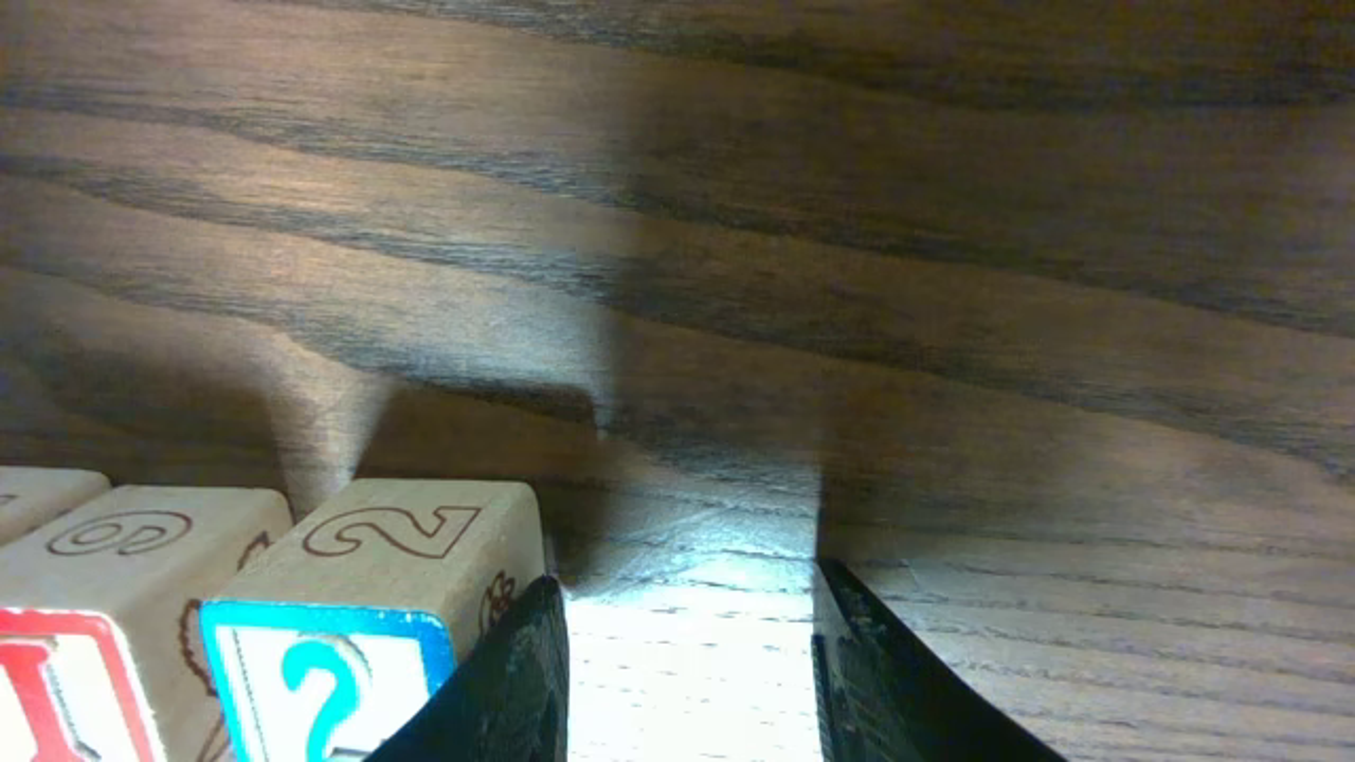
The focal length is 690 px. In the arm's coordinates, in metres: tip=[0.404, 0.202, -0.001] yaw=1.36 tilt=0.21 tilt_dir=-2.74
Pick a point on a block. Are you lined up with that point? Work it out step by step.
Block: at (346, 623)
Spot straight below the gripper: (674, 603)
Error right in the picture ≈ -0.032 m
Error up in the picture ≈ 0.014 m (measured parallel to the ground, though from here the point appears below the landing spot)
Picture right, in the arm's axes = (cos(yaw), sin(yaw)) = (cos(1.36), sin(1.36)) = (0.209, 0.978)
Picture up, in the arm's axes = (-sin(yaw), cos(yaw)) = (-0.978, 0.209)
Move = error right × picture right + error up × picture up = -0.032 × (0.209, 0.978) + 0.014 × (-0.978, 0.209) = (-0.020, -0.028) m
New position = tip + move = (0.404, 0.202) + (-0.020, -0.028) = (0.384, 0.174) m
Distance to move = √((-0.020)² + (-0.028)²) = 0.034 m
Lined up (within 0.02 m)? 0.034 ≥ 0.02, so no
